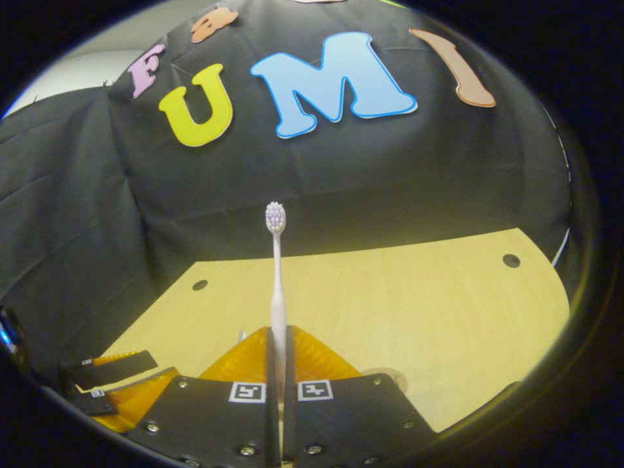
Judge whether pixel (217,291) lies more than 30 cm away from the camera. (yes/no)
Yes.
